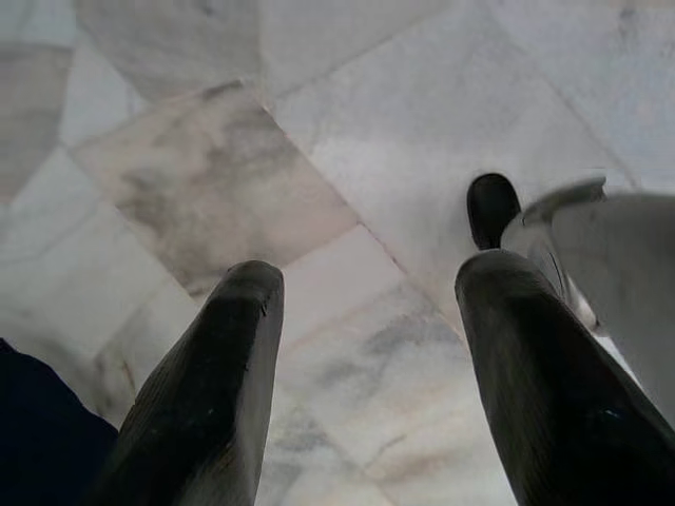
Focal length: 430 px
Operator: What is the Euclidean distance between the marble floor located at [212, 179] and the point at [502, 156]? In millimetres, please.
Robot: 441 millimetres.
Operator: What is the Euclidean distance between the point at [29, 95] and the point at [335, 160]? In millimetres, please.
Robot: 560 millimetres.
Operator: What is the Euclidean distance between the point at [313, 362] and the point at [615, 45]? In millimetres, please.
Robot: 625 millimetres.
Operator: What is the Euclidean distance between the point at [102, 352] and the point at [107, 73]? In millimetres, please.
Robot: 491 millimetres.
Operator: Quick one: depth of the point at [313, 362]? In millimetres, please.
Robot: 695 millimetres.
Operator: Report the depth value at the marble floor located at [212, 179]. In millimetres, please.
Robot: 683 millimetres.
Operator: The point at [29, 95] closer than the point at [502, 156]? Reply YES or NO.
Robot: NO.
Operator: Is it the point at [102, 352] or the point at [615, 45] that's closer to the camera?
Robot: The point at [615, 45].
